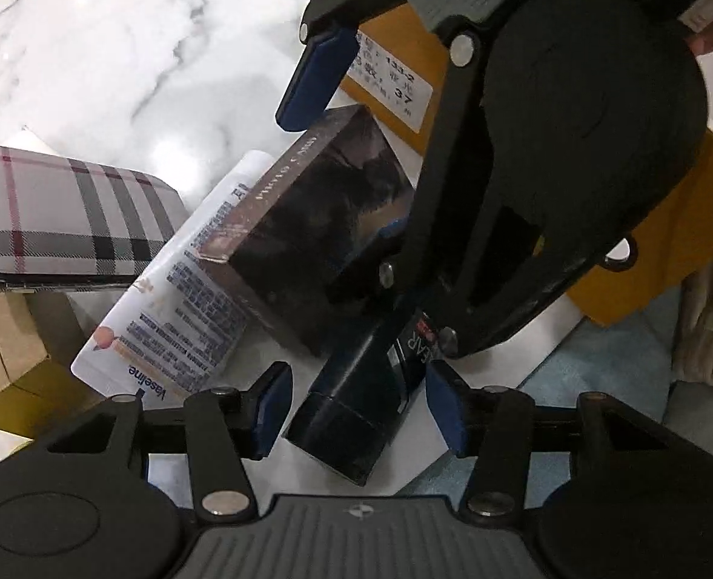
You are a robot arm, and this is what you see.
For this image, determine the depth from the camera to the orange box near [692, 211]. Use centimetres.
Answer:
around 12.3 centimetres
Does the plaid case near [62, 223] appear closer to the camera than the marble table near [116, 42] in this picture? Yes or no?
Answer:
yes
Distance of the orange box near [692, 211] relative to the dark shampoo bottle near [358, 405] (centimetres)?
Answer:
around 13.2 centimetres
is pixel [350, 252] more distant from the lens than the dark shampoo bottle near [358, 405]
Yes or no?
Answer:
yes
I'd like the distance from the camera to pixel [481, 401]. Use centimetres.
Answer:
around 10.9 centimetres
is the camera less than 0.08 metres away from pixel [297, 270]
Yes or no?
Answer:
no
